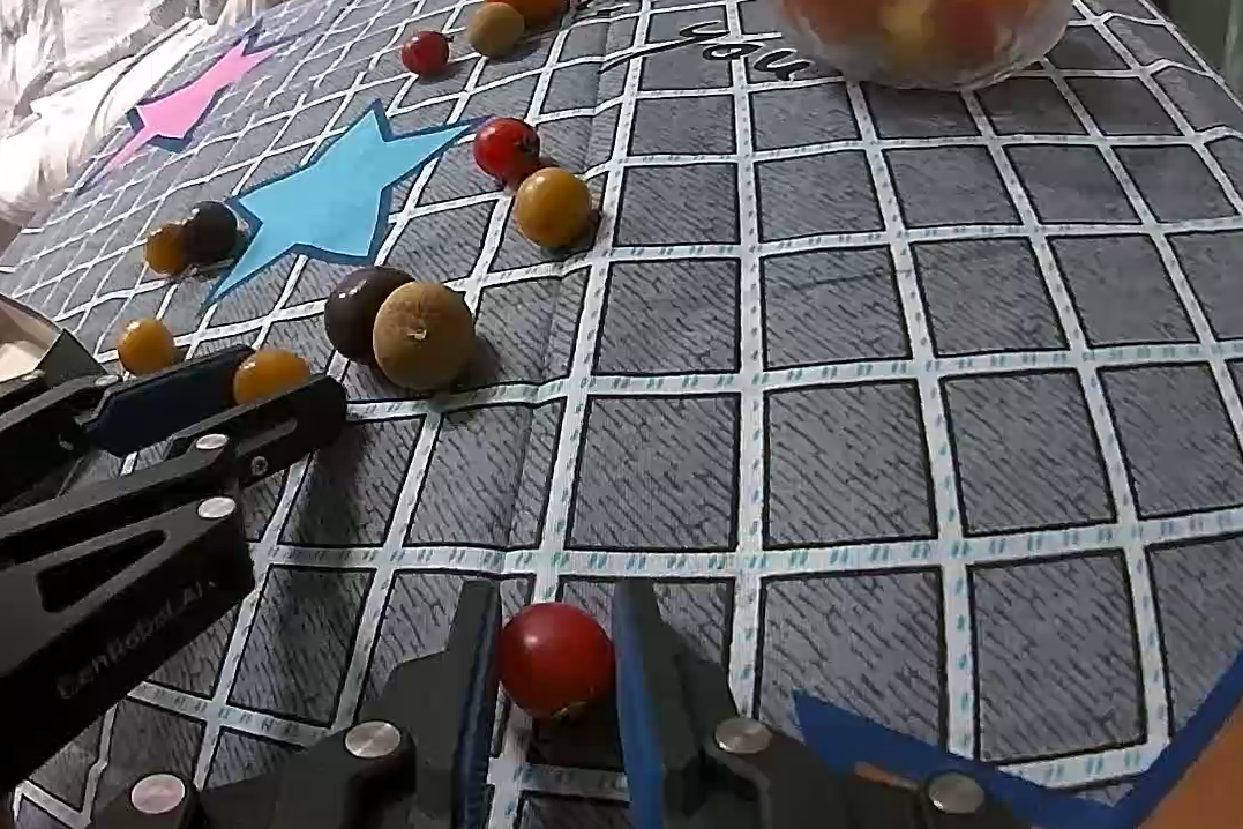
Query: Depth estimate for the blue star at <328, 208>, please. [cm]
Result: That's 26 cm.
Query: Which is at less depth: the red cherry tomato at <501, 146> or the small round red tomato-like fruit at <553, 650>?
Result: The closer one is the small round red tomato-like fruit.
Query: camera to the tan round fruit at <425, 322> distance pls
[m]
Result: Somewhere near 0.17 m.
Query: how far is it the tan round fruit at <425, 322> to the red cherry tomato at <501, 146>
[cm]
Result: Roughly 8 cm.
